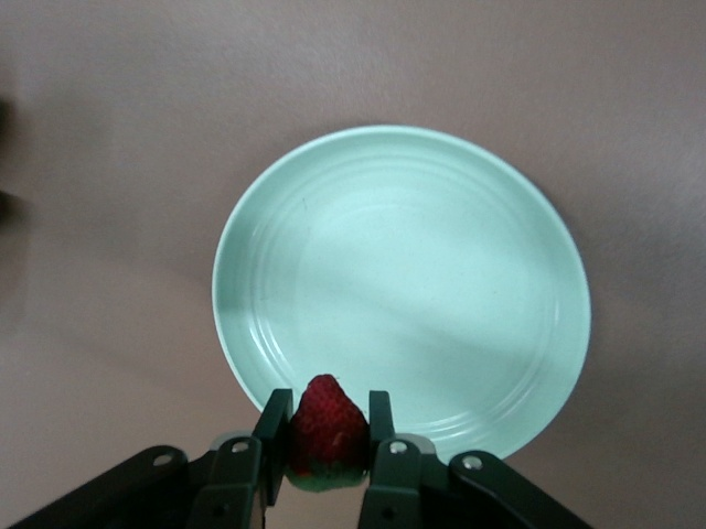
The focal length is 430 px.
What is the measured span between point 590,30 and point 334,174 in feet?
0.442

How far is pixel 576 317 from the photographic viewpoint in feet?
0.668

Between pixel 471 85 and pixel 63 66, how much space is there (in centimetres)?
23.8

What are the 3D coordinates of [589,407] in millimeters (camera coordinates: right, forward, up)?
(132, 240, -78)

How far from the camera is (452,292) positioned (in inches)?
9.27

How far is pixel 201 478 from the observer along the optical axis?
11.0cm

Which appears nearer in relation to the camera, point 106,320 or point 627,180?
point 627,180

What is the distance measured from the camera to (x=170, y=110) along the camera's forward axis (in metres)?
0.247

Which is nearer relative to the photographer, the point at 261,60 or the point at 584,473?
the point at 261,60

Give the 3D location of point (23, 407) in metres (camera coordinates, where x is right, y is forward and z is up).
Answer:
(-0.276, 0.352, -0.115)

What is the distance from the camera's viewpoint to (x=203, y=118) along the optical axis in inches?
9.58

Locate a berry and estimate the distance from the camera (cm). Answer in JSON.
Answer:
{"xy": [328, 433], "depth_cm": 13.2}

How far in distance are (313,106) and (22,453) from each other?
0.392 meters

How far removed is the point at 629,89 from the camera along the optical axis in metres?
0.193

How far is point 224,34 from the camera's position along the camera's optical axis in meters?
0.227

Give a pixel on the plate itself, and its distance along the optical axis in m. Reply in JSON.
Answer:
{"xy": [441, 277], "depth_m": 0.234}

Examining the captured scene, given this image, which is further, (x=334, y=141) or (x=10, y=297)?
(x=10, y=297)

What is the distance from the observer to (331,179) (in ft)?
0.750

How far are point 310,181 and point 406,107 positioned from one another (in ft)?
0.205
